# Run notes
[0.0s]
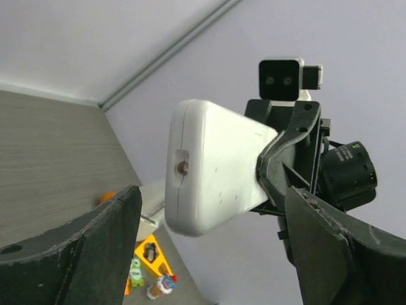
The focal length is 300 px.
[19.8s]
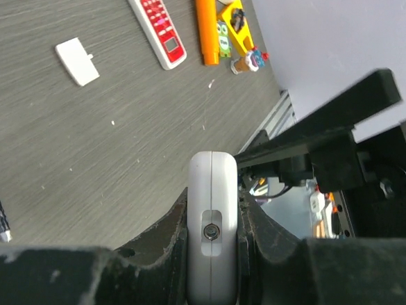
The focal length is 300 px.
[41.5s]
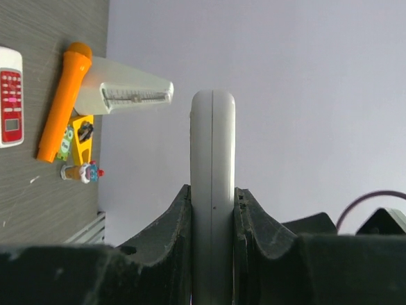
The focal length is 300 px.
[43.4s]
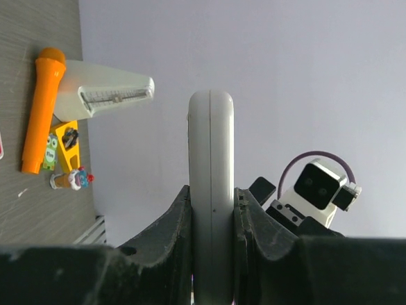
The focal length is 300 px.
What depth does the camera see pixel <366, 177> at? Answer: about 32.6 inches
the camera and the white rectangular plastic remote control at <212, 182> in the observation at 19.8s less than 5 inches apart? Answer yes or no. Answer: yes
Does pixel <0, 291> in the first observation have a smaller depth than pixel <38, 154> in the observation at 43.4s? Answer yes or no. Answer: yes
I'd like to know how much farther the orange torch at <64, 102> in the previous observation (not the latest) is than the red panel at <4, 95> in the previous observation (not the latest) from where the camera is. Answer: about 5.3 inches
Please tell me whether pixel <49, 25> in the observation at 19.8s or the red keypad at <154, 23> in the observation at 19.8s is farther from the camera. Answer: the red keypad at <154, 23> in the observation at 19.8s
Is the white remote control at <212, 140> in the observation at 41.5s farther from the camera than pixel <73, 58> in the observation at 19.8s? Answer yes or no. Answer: no
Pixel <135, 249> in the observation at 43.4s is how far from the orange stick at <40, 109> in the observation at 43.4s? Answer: about 21.5 inches
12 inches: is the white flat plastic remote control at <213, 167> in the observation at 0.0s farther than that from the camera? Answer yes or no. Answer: no
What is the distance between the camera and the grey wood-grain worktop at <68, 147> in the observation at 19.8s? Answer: about 13.5 inches
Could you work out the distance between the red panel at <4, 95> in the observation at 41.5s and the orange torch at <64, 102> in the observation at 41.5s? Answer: about 5.4 inches
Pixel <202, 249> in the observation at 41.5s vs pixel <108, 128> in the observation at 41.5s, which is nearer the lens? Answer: pixel <202, 249> in the observation at 41.5s
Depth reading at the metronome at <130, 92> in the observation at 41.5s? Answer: about 24.8 inches
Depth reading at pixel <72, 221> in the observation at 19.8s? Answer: about 13.4 inches
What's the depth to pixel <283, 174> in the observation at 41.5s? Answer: about 33.0 inches
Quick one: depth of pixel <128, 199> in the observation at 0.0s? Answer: about 5.0 inches
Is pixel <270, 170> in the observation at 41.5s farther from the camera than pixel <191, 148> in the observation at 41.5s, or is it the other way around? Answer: pixel <270, 170> in the observation at 41.5s
